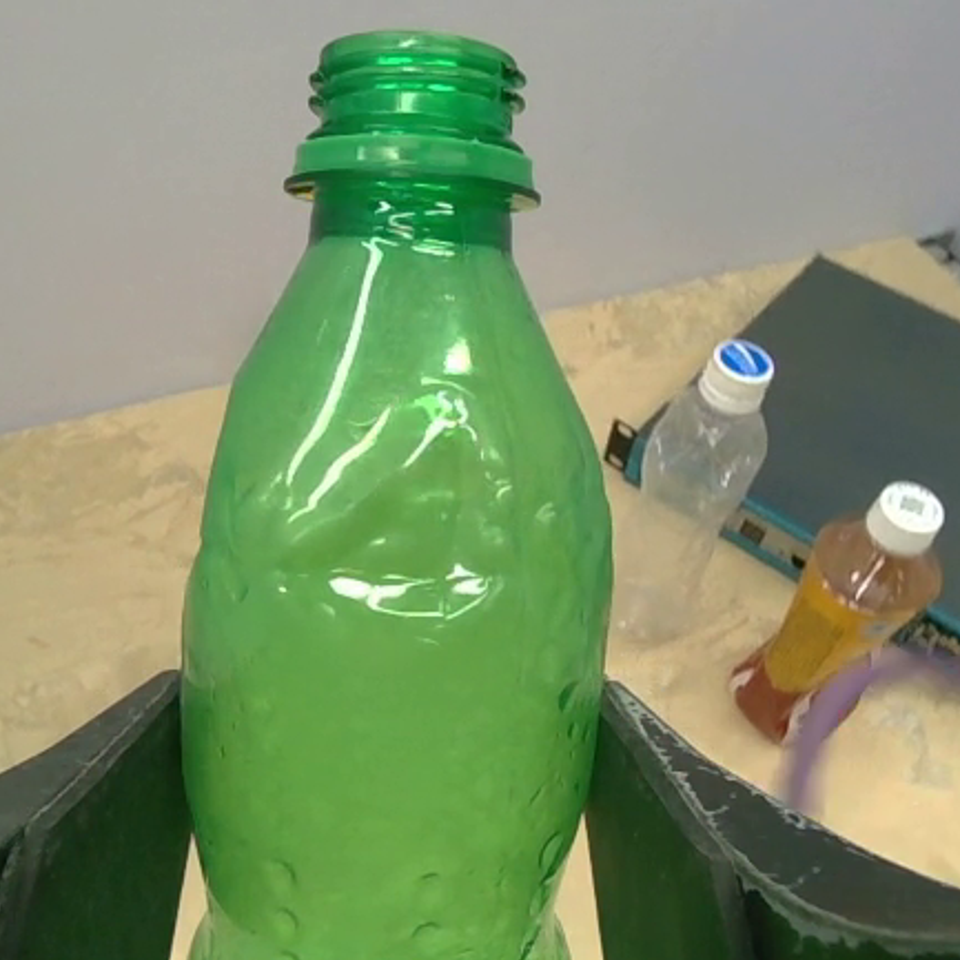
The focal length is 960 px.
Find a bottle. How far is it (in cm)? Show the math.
Pixel: (400, 581)
Edge pixels: (200, 544), (608, 557)
Apparent size = √((608 − 200)² + (557 − 544)²) = 408 px
Physical size ≈ 5.0 cm
Depth = focal length × physical size ÷ apparent size = 960 × 5.0 ÷ 408 = 11.8 cm
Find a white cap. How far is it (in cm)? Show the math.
Pixel: (903, 515)
Edge pixels: (886, 551), (923, 486)
Apparent size = √((923 − 886)² + (551 − 486)²) = 75 px
Physical size ≈ 3.6 cm
Depth = focal length × physical size ÷ apparent size = 960 × 3.6 ÷ 75 = 46.1 cm
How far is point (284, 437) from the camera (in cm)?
10.9
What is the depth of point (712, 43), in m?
0.671
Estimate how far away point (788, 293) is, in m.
0.764
